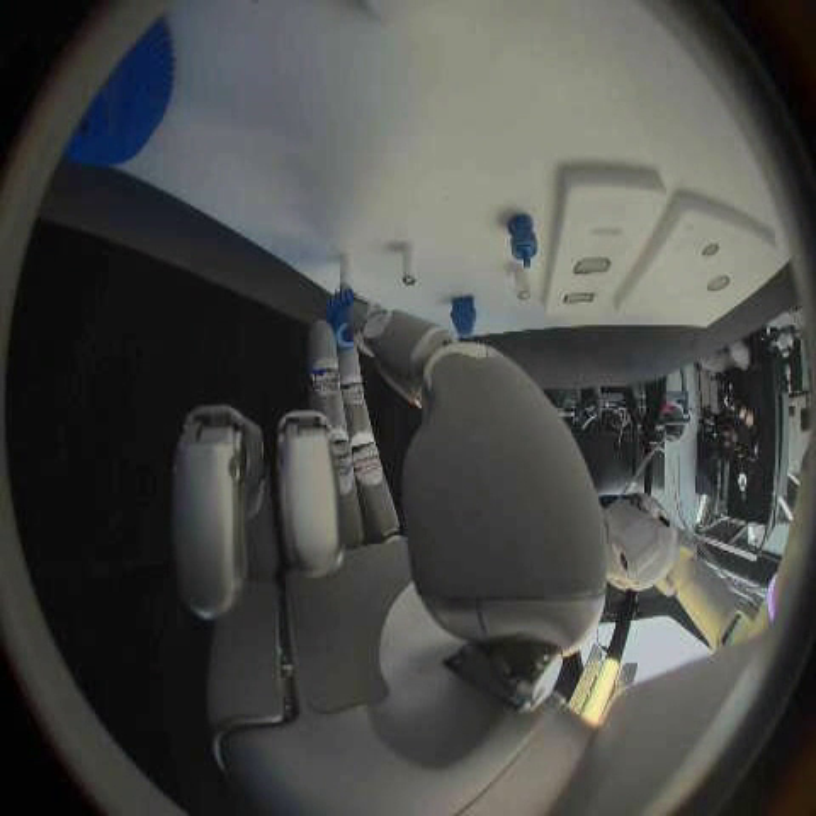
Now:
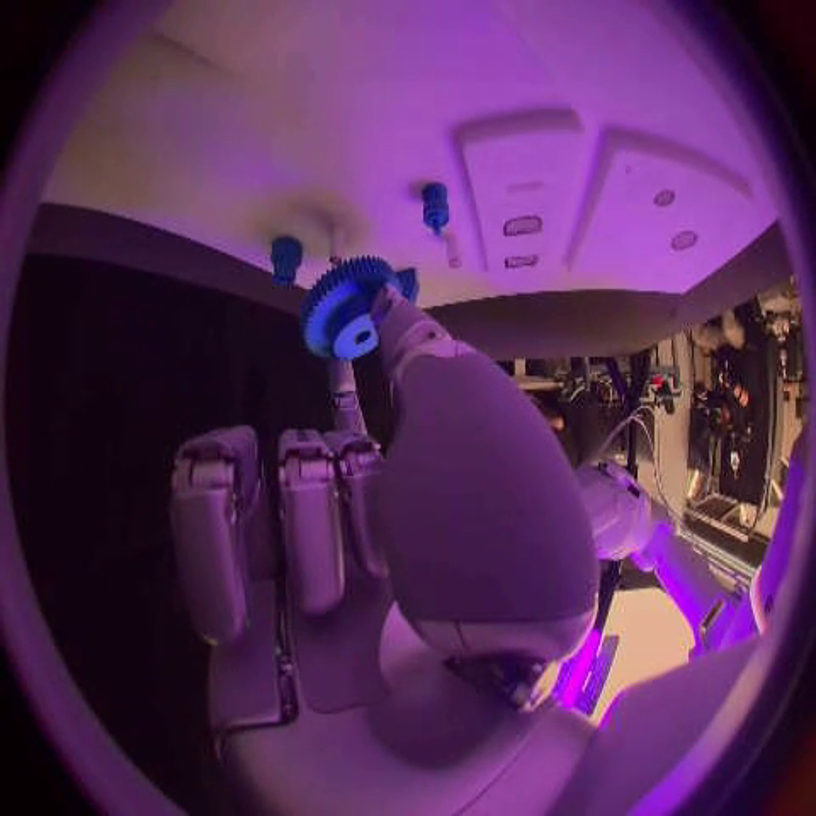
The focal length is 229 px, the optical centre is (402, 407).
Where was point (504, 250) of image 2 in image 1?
[567, 286]
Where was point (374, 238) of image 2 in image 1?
[448, 262]
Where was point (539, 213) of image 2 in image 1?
[609, 256]
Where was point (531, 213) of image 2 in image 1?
[603, 255]
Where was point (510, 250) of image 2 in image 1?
[573, 287]
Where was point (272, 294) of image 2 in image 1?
[313, 312]
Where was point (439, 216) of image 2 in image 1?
[529, 248]
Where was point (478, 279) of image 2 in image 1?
[537, 311]
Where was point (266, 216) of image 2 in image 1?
[337, 221]
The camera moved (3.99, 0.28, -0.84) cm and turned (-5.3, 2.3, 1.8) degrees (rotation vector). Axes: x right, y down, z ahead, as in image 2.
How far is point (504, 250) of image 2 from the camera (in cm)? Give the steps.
Same point in image 1: (567, 286)
Lens distortion: too large to triangulate
Estimated depth: about 13.4 cm
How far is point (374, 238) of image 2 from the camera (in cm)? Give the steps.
Same point in image 1: (448, 262)
Lens distortion: too large to triangulate
Estimated depth: about 13.9 cm
